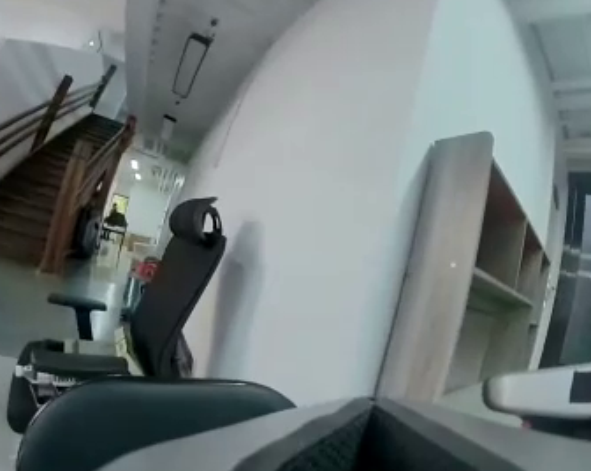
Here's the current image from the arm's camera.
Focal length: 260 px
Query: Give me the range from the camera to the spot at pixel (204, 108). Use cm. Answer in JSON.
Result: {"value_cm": 346.1}
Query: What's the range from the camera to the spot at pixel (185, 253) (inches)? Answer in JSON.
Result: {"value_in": 38.1}
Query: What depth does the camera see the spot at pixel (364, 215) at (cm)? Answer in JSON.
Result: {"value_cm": 50.4}
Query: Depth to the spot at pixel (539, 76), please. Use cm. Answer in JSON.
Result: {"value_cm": 103.5}
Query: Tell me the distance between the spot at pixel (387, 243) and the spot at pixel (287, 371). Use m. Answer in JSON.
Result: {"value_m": 0.385}
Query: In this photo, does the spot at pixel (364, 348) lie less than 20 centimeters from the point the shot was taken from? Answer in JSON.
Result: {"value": false}
